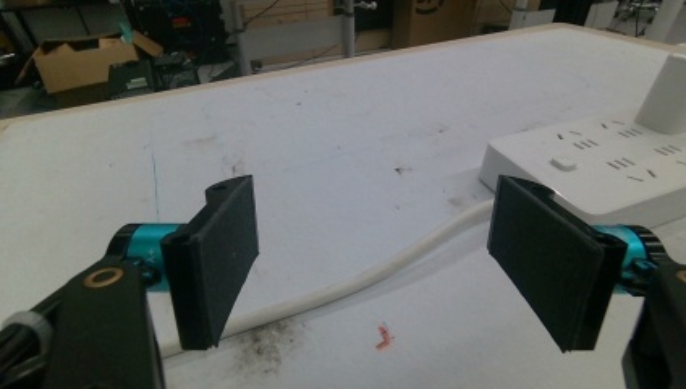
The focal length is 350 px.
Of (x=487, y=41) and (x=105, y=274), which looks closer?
(x=105, y=274)

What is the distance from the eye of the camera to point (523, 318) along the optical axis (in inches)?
6.64

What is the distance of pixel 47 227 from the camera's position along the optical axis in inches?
9.02

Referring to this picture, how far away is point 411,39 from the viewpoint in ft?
7.898

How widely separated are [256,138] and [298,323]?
0.630 ft

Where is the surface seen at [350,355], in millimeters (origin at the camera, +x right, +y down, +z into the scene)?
(3, 72, 157)

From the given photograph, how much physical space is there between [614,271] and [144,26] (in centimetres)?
277.5

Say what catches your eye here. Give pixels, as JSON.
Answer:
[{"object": "cord", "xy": [389, 271]}]

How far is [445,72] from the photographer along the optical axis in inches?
17.11

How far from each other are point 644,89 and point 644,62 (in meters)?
0.108

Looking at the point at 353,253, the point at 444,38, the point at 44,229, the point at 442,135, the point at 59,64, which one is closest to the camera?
the point at 353,253

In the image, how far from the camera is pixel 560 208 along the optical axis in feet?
0.277

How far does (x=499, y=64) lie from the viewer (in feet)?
1.490

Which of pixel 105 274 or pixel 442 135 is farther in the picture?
pixel 442 135

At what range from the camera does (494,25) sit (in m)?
2.539

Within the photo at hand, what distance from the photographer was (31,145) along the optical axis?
12.56 inches

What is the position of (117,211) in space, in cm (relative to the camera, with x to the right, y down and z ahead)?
(-15.6, 1.2, 24.1)

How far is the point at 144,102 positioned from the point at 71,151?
0.336 ft
